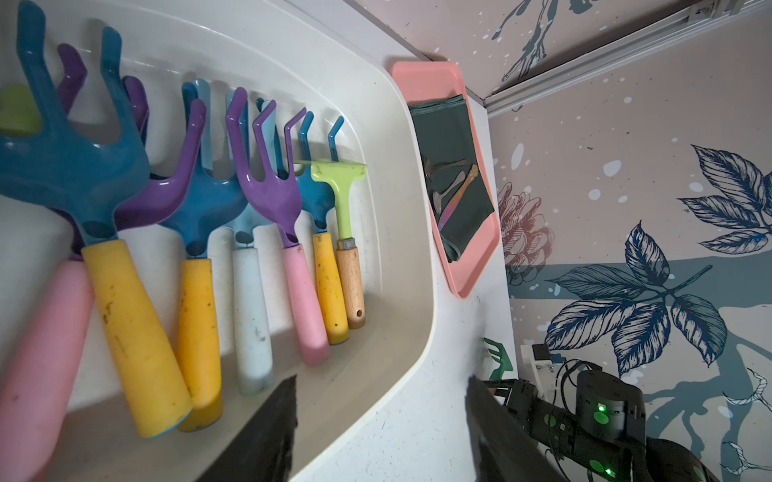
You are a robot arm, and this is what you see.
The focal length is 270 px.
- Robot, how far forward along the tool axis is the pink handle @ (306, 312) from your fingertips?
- 118 millimeters
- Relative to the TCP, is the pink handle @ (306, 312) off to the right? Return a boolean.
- false
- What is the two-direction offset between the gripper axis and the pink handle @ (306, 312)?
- 64 millimeters to the left, then 72 millimeters down
